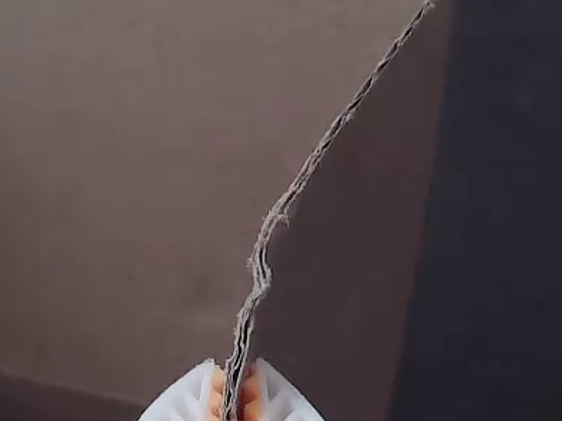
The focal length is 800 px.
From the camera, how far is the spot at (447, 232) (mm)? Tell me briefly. The distance from the camera to the spot at (447, 232) is 338 millimetres.
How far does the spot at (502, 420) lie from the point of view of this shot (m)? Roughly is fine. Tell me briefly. The depth of the spot at (502, 420) is 0.28 metres.
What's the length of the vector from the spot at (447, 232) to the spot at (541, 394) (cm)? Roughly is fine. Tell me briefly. The distance from the spot at (447, 232) to the spot at (541, 394) is 9 centimetres.
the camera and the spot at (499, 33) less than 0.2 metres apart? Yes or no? no
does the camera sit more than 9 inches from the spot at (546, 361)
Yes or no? yes
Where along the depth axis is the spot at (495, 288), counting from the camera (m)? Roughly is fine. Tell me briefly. The spot at (495, 288) lies at roughly 0.32 metres from the camera.
